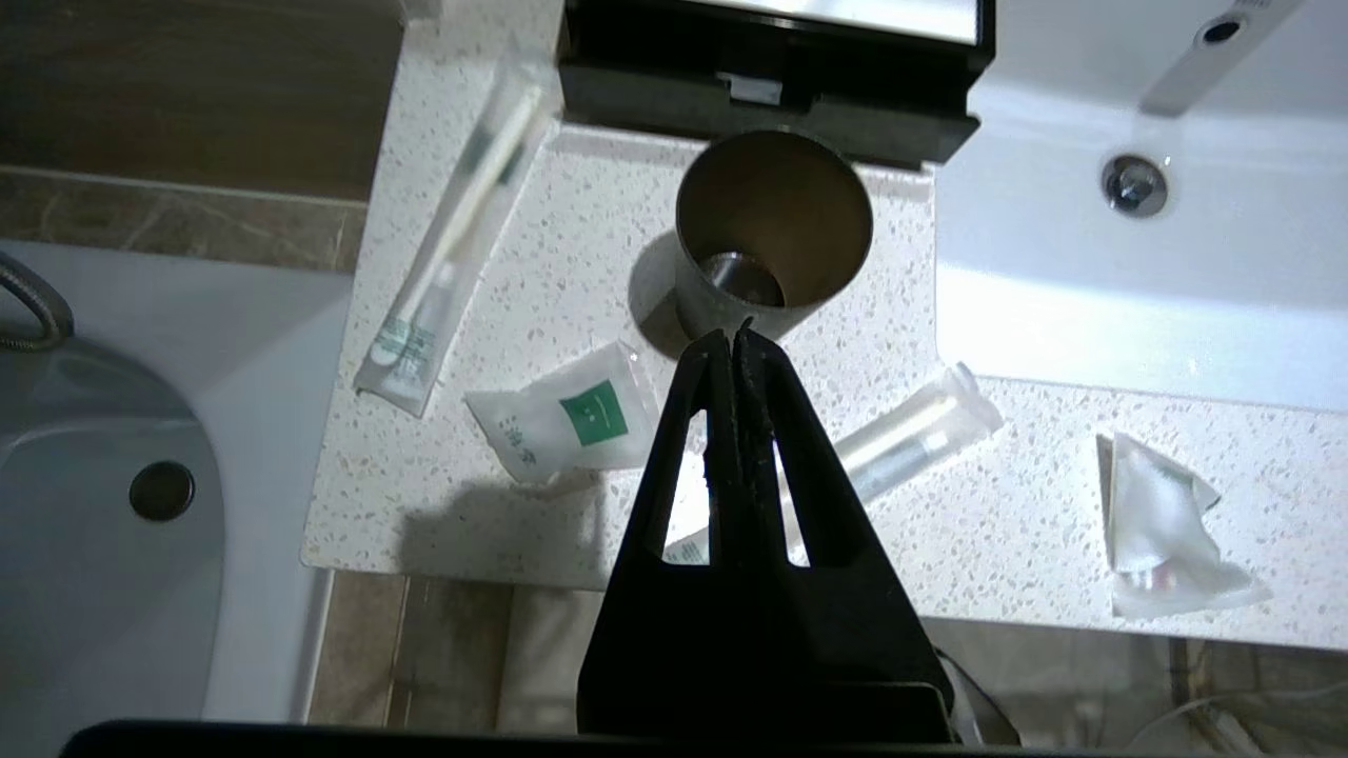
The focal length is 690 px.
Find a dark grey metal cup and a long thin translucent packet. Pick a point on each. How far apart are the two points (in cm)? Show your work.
Dark grey metal cup: pixel (773, 227), depth ≈ 33.7 cm
Long thin translucent packet: pixel (453, 237), depth ≈ 35.2 cm
Offset across the image ≈ 16.2 cm
Depth offset = 35.2 - 33.7 = 1.5 cm
Total distance = √(offset across the image² + depth offset²) = √(16.2² + 1.5²) = 16.3 cm
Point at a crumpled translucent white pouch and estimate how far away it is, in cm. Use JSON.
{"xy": [1160, 533], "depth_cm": 34.7}
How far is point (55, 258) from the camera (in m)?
0.582
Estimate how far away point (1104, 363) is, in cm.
52.6
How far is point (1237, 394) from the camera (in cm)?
52.2
